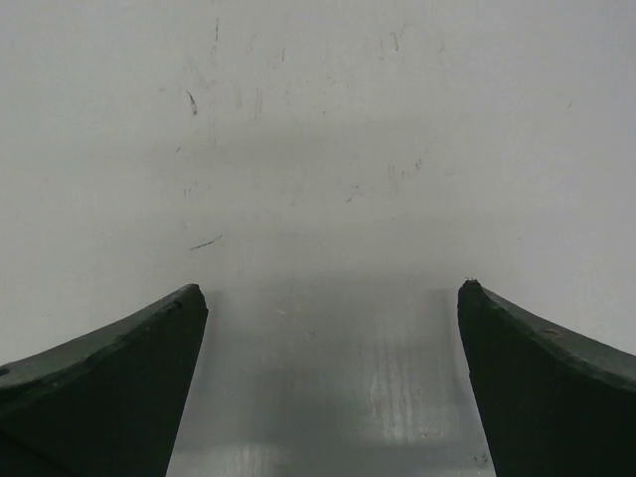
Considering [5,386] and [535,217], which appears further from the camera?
[535,217]

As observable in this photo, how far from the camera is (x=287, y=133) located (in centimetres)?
18.8

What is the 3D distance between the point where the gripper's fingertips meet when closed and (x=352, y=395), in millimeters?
38

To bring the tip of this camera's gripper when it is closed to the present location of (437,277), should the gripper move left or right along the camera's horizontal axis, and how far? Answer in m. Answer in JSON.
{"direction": "right", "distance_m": 0.042}

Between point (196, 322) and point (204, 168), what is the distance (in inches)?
2.87

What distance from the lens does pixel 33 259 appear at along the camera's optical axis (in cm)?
17.5

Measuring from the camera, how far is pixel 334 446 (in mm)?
148

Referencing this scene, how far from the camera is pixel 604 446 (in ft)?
0.22

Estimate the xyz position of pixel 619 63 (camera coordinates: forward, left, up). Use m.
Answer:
(0.193, -0.140, 0.082)

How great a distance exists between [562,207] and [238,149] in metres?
0.14

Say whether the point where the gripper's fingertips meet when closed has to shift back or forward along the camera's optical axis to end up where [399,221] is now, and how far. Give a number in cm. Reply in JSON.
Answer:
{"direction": "forward", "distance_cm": 2.4}

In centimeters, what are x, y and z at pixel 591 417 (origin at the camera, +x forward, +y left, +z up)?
(7.0, -4.6, -3.0)

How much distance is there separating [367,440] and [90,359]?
10.1 cm

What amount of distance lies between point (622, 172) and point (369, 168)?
107 mm

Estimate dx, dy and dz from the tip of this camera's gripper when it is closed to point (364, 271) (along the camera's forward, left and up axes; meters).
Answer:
(0.018, -0.013, 0.006)

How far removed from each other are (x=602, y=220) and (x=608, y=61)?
8.1cm

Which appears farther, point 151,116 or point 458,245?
point 151,116

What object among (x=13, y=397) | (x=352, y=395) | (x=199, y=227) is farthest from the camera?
(x=199, y=227)

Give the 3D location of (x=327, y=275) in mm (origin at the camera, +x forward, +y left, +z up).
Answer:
(167, -4, -15)

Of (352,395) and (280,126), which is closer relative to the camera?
(352,395)

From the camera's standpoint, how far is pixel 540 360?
87 millimetres

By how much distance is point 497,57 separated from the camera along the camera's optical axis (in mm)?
196

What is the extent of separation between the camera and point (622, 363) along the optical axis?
77mm

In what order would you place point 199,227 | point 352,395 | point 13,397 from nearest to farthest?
point 13,397 → point 352,395 → point 199,227

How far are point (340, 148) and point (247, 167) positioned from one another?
0.04 metres

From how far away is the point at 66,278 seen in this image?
172 millimetres

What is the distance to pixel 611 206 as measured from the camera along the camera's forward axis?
0.17 m
